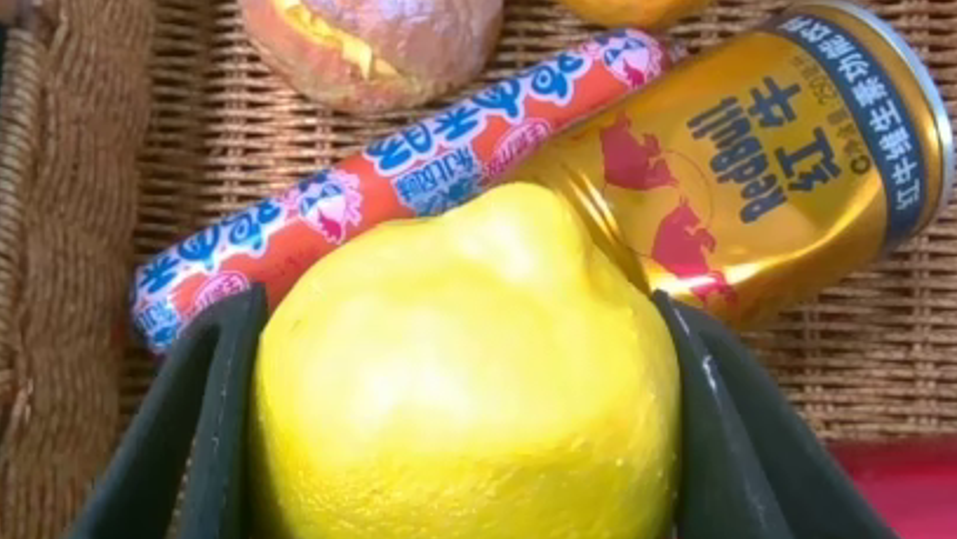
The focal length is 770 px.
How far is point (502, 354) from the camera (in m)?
0.098
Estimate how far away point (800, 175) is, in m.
0.162
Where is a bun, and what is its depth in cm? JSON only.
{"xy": [372, 10], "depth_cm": 20.0}
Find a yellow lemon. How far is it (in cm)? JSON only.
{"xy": [459, 455], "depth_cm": 9.5}
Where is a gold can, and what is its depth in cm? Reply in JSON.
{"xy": [779, 161], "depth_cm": 16.2}
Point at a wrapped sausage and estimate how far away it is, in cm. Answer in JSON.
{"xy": [403, 172], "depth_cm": 20.5}
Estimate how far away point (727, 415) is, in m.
0.103
